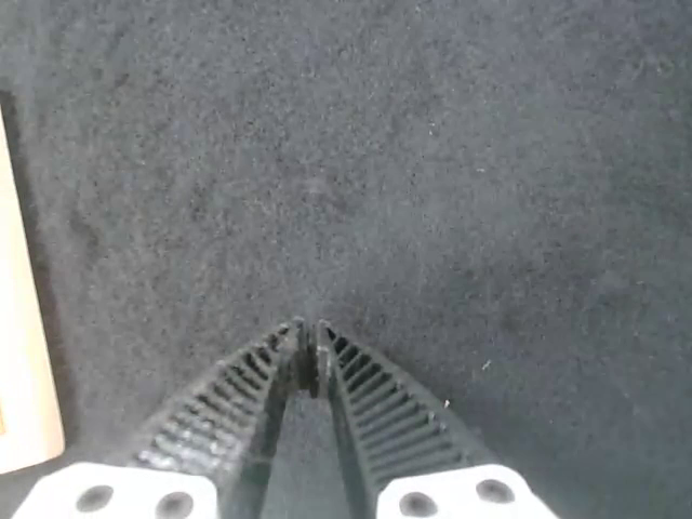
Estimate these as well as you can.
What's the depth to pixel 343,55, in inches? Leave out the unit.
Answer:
5.8
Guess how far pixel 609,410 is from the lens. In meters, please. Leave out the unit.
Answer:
0.130
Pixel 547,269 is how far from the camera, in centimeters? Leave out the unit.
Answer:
13.5
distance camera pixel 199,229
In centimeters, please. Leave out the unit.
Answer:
14.7
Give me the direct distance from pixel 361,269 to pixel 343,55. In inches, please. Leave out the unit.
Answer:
2.5
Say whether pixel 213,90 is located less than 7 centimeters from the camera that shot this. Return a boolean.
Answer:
false
